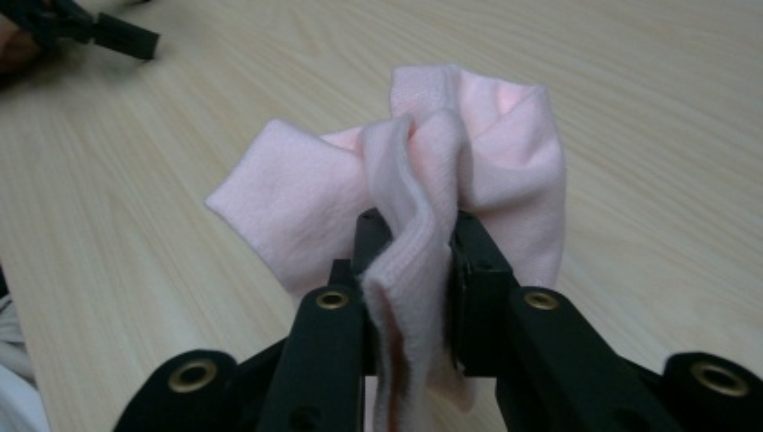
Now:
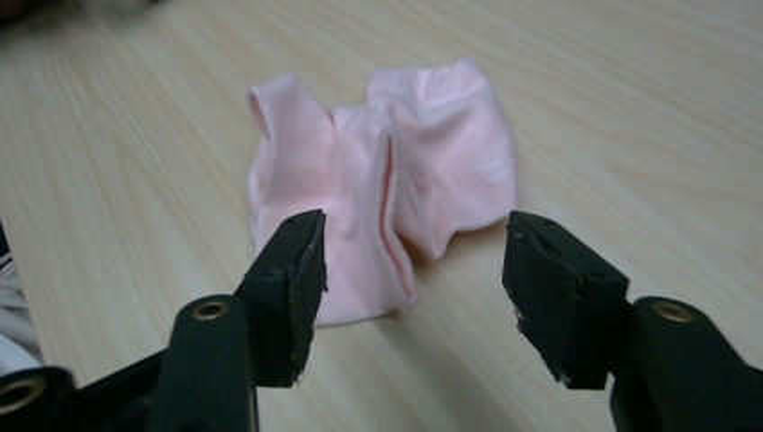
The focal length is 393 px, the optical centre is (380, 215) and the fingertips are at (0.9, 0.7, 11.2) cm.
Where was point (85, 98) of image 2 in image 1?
[81, 152]
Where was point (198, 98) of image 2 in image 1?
[184, 153]
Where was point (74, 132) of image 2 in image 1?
[71, 184]
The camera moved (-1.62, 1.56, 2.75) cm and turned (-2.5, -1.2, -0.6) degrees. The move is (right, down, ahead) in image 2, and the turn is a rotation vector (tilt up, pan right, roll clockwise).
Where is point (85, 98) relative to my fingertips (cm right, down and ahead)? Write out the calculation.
Match in image 1: (81, 152)
Lens distortion: small
With the camera's turn undone = (81, 152) rotated by (2.5, 1.2, 0.6) degrees = (92, 132)
Disparity in y = 132 - 98 = 34 px
Pixels from centre = 132 - 215 = -83 px
Depth = (focal length · move down - pixels from centre · move ahead) / disparity = (393 · 1.56 - (-83) · 2.75) / 34 = (613.08 - (-228.25)) / 34 = 841.33 / 34 = 24.7 cm
Right of the camera ≈ -18.8 cm
Down from the camera ≈ -7.5 cm
From the fingertips = (right, down, depth) - fingertips = (-18.8, -7.5, 24.7) - (0.9, 0.7, 11.2) = (-19.7, -8.2, 13.5) cm
Would the fingertips close on that exact spot? no
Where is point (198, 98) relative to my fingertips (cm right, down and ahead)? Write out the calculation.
Match in image 1: (184, 153)
Lens distortion: small
With the camera's turn undone = (184, 153) rotated by (2.5, 1.2, 0.6) degrees = (193, 134)
Disparity in y = 134 - 98 = 36 px
Pixels from centre = 134 - 215 = -81 px
Depth = (focal length · move down - pixels from centre · move ahead) / disparity = (393 · 1.56 - (-81) · 2.75) / 36 = (613.08 - (-222.75)) / 36 = 835.83 / 36 = 23.2 cm
Right of the camera = (x - centre x) · depth / focal length = (198 - 380) · 23.2 / 393 = -10.7 cm
Down from the camera = (y - centre y) · depth / focal length = (98 - 215) · 23.2 / 393 = -6.9 cm
From the fingertips = (right, down, depth) - fingertips = (-10.7, -6.9, 23.2) - (0.9, 0.7, 11.2) = (-11.6, -7.6, 12.0) cm
Would the fingertips close on that exact spot? no
